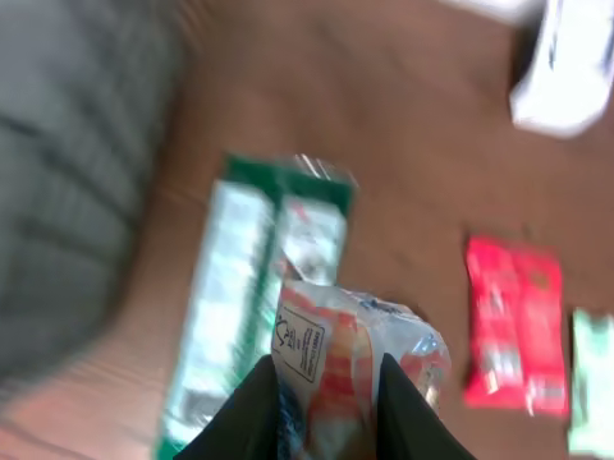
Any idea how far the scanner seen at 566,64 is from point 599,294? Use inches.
about 10.2 inches
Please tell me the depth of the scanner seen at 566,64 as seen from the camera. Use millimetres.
about 433 millimetres
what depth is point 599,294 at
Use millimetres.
about 459 millimetres
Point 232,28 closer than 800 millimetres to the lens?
yes
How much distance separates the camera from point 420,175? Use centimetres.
about 46.4 centimetres
